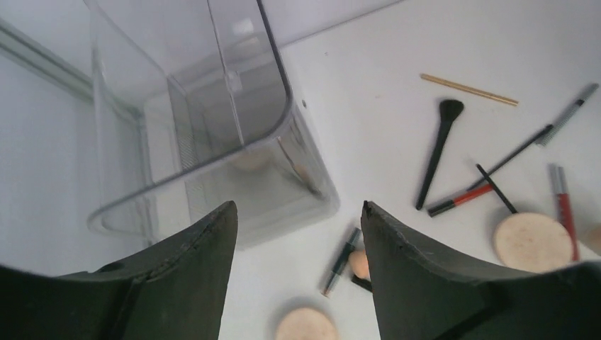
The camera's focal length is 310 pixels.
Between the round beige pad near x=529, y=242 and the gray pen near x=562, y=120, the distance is 19.9 centimeters.
